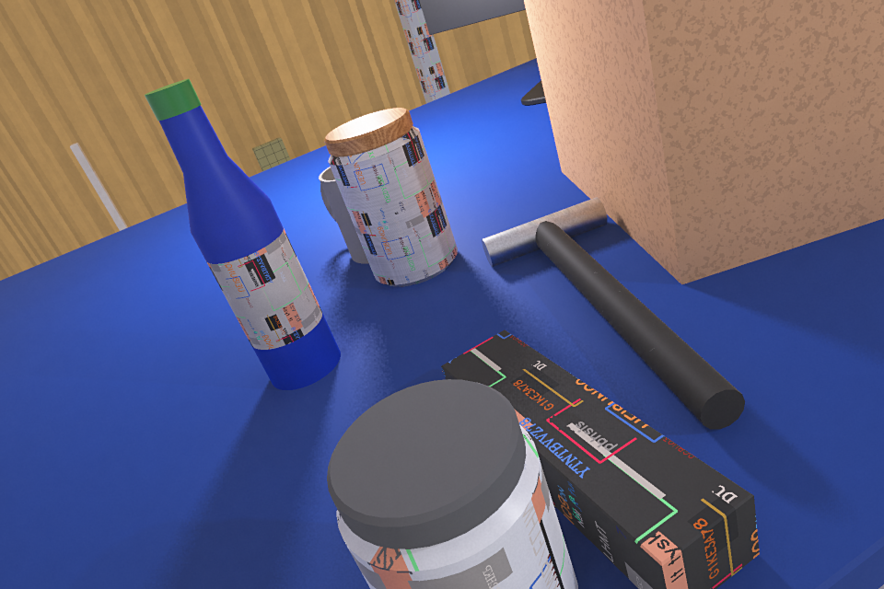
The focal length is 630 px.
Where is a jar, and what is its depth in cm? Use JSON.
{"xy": [447, 494], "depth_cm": 20.6}
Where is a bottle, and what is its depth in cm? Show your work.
Location: (246, 248)
Endpoints: (170, 85), (309, 384)
Size in the image = √((309 - 170)² + (384 - 85)²) = 330 px
Actual size ≈ 23.1 cm
Depth = focal length · actual size / size in the image = 630 · 23.1 / 330 = 44.1 cm
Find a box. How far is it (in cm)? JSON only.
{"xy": [620, 474], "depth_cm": 27.7}
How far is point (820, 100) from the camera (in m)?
0.405
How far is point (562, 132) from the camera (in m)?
0.659
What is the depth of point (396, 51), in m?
3.037
